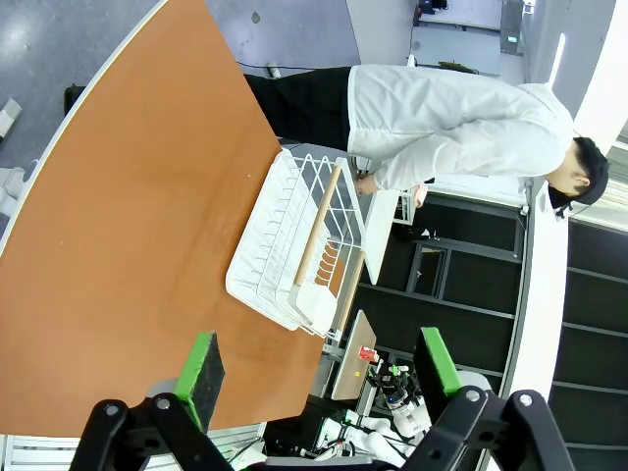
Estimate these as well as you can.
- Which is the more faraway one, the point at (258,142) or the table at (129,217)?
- the point at (258,142)
